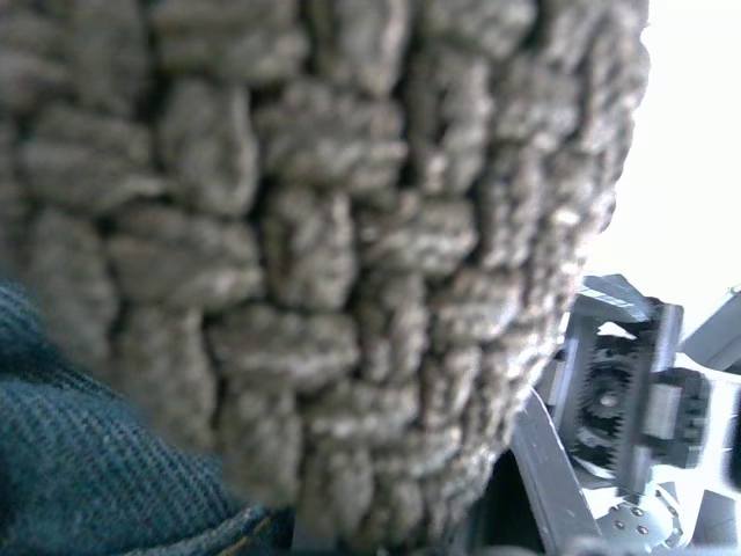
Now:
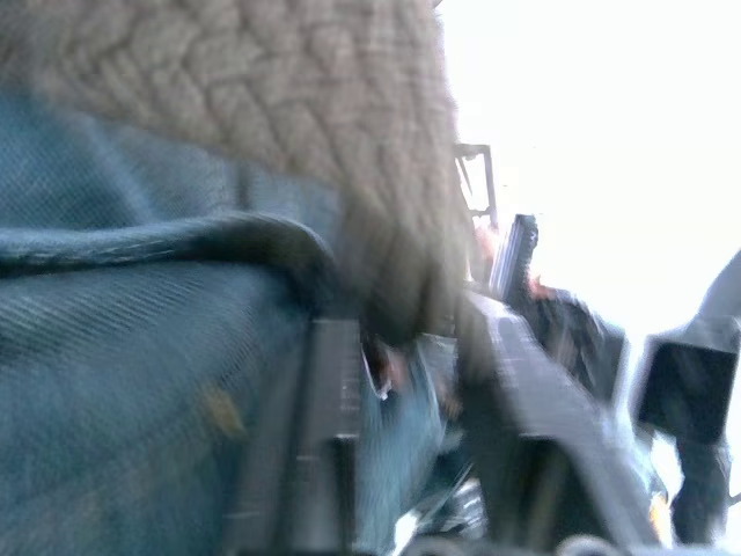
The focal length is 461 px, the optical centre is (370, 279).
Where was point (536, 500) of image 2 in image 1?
on the gripper
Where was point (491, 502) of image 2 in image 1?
on the gripper
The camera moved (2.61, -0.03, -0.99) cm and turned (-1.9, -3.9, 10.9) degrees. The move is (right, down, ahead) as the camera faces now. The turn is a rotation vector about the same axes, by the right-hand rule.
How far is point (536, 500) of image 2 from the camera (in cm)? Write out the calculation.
Same point in image 1: it moves with the camera, so can't triangulate
Depth ≈ 6.5 cm
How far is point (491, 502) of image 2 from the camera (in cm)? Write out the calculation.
Same point in image 1: it moves with the camera, so can't triangulate
Depth ≈ 6.9 cm
